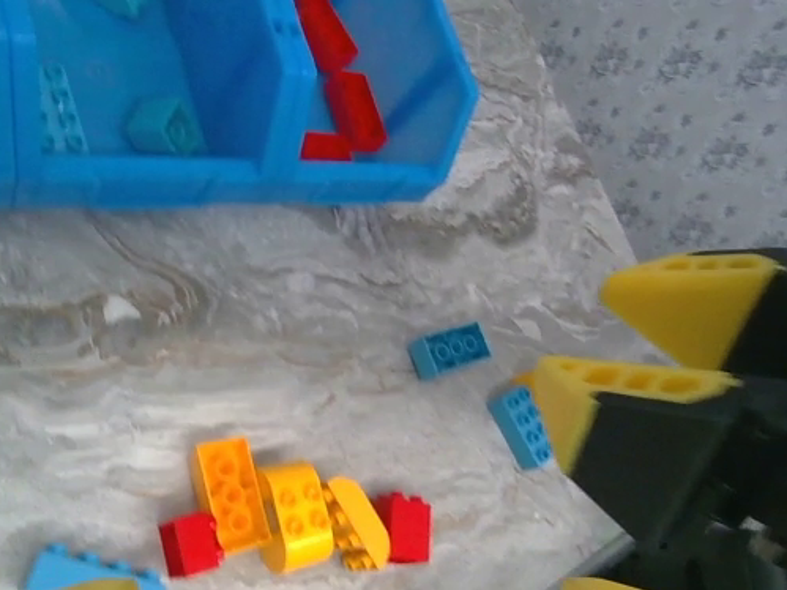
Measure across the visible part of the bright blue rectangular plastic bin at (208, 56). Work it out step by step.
True size ≈ 15.0 cm
Edge pixels: (16, 104), (292, 104)
Size in pixels = 292 - 16 = 276 px
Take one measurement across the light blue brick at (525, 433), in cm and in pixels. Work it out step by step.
True size ≈ 6.4 cm
Edge pixels: (505, 392), (541, 464)
Size in pixels = √((541 - 505)² + (464 - 392)²) = 80 px
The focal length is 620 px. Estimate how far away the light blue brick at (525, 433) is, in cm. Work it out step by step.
Depth = focal length · true size / size in pixels = 620 · 6.4 / 80 = 49.6 cm
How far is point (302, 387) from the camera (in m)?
0.425
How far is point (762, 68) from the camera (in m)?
0.629
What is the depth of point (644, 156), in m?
0.743
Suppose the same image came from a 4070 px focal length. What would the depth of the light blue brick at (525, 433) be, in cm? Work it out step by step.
Depth = focal length · true size / size in pixels = 4070 · 6.4 / 80 = 325.6 cm
